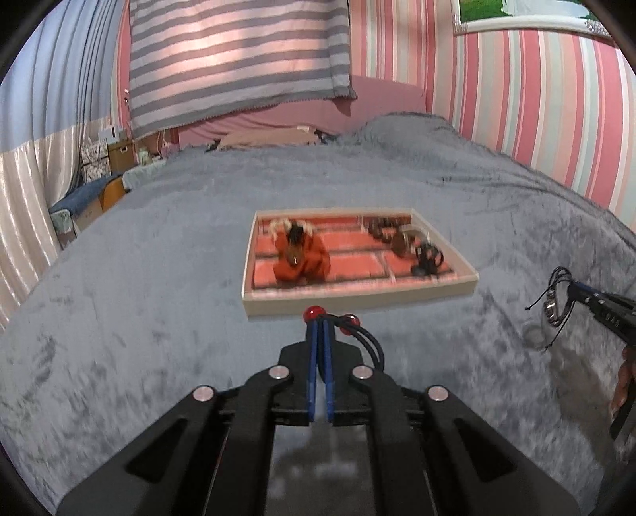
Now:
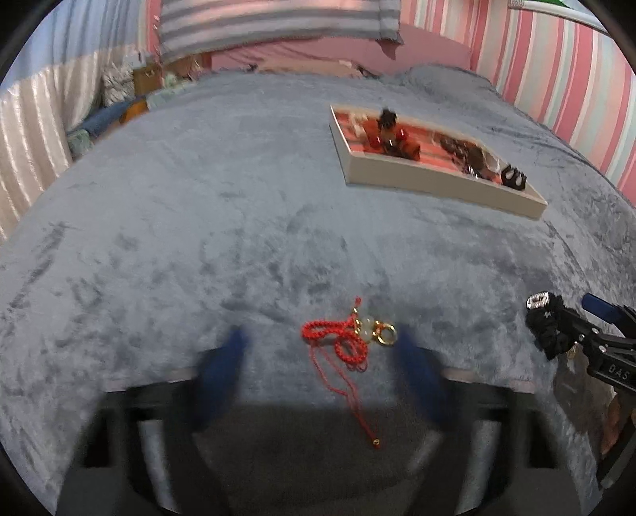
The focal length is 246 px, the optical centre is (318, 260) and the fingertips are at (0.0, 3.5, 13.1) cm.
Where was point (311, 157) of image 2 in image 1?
[226, 285]
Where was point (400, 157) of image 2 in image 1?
[298, 279]
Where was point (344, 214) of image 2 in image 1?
[237, 354]
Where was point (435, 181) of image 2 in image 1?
[328, 303]
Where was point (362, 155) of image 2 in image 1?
[251, 298]
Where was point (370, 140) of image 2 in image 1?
[283, 256]
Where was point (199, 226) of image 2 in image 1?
[140, 363]
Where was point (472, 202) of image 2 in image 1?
[376, 307]
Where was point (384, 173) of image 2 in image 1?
[276, 306]
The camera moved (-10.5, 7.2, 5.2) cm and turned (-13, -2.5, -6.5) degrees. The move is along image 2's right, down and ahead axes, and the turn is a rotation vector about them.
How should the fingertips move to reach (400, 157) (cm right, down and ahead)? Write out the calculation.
Match in image 1: (298, 279)
Lens distortion: too large to triangulate
Depth by eye ≈ 27.5 cm
Right of the camera ≈ 10.2 cm
Down from the camera ≈ -12.9 cm
From the fingertips = (right, down, depth) − fingertips = (10.2, -12.9, 27.5) − (0.0, 3.5, 13.1) = (10.2, -16.4, 14.4) cm
Would closing now pinch that exact spot? no
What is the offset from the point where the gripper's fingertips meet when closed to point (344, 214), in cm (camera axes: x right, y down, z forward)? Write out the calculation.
Match in image 1: (237, 354)
Lens distortion: too large to triangulate
Depth by eye ≈ 20.4 cm
Right of the camera = (x − centre x) × depth / focal length = (344 − 318) × 20.4 / 246 = 2.2 cm
Down from the camera = (y − centre y) × depth / focal length = (214 − 260) × 20.4 / 246 = -3.8 cm
From the fingertips = (right, down, depth) − fingertips = (2.2, -3.8, 20.4) − (0.0, 3.5, 13.1) = (2.2, -7.3, 7.3) cm
Would closing now pinch that exact spot? no
